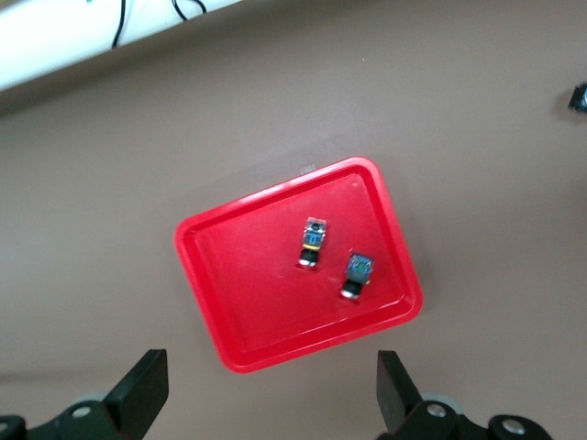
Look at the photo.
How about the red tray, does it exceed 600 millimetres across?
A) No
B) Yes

A)

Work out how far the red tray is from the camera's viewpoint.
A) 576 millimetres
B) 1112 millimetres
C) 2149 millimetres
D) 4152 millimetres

A)

